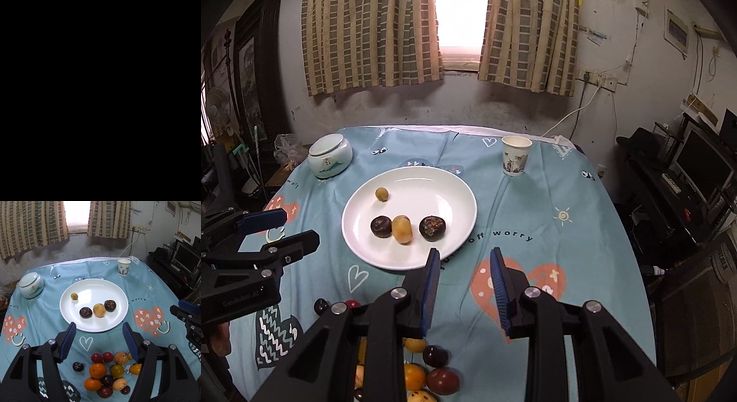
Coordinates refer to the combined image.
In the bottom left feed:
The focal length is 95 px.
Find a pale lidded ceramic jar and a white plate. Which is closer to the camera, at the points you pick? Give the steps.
Pale lidded ceramic jar: pixel (31, 285), depth ≈ 33.9 cm
White plate: pixel (96, 287), depth ≈ 42.5 cm
Depths: 33.9 < 42.5
Closer: pale lidded ceramic jar
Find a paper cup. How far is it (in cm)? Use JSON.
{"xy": [123, 267], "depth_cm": 47.4}
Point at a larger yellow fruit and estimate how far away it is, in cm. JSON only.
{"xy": [99, 310], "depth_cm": 31.4}
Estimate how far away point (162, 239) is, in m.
0.98
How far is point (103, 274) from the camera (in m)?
0.51
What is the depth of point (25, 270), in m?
0.90
